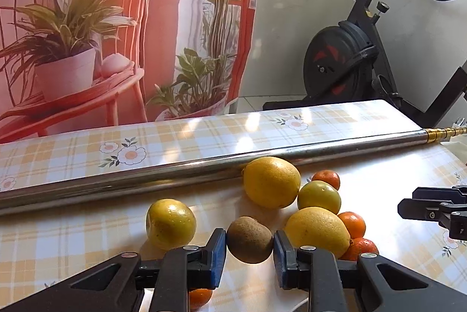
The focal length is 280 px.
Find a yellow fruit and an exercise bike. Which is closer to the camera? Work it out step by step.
Yellow fruit: pixel (271, 180), depth ≈ 28.3 cm
Exercise bike: pixel (346, 62), depth ≈ 115.0 cm
Comparison: 28.3 < 115.0
Closer to the camera: yellow fruit
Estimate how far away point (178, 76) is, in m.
0.778
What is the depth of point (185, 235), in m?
0.236
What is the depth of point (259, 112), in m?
0.488
